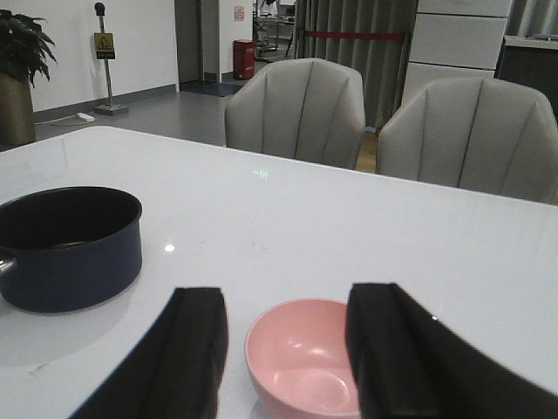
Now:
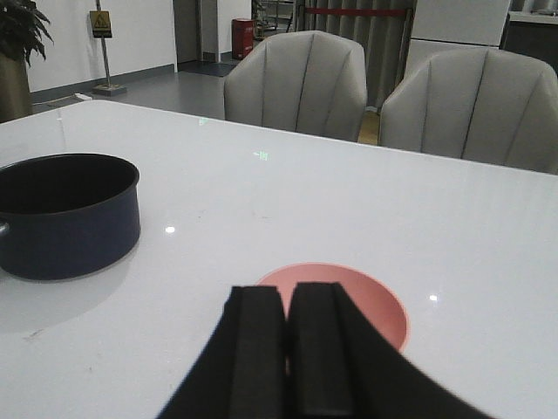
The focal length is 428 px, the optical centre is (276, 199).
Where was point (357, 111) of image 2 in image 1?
[355, 137]
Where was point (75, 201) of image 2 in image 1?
[79, 231]
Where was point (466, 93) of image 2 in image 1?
[463, 120]
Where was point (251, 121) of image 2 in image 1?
[251, 145]
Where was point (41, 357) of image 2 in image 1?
[45, 393]
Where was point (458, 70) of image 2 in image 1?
[454, 97]
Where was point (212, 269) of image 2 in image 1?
hidden
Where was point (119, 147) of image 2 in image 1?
[121, 174]
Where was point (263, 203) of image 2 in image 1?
[263, 233]
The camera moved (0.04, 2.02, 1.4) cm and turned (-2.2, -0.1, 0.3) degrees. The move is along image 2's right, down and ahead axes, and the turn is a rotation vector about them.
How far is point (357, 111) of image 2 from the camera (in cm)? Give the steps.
Match in image 1: (355, 137)
Lens distortion: small
Without the rotation = (355, 137) rotated by (2.2, 0.1, -0.3) degrees = (356, 120)
Disparity in y = 120 - 111 = 9 px, too small to triangulate
Depth by eye ≈ 126.8 cm
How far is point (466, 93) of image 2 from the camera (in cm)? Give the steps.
Match in image 1: (463, 120)
Lens distortion: small
Without the rotation = (463, 120) rotated by (2.2, 0.1, -0.3) degrees = (465, 102)
Disparity in y = 102 - 93 = 9 px, too small to triangulate
Depth by eye ≈ 122.5 cm
